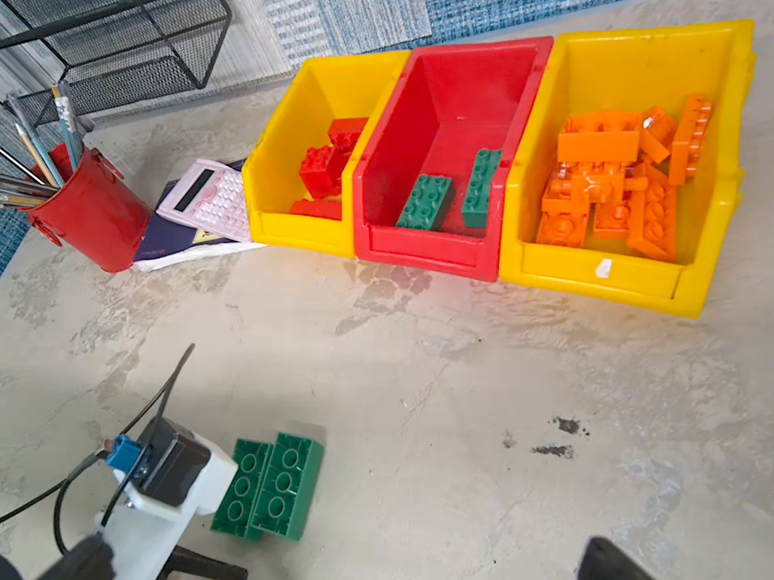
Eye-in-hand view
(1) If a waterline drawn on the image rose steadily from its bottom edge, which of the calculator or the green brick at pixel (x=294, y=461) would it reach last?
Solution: the calculator
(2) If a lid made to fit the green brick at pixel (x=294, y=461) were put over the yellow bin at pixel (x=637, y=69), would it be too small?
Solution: yes
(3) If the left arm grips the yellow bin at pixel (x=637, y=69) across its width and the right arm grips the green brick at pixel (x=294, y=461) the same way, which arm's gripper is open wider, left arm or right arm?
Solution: left arm
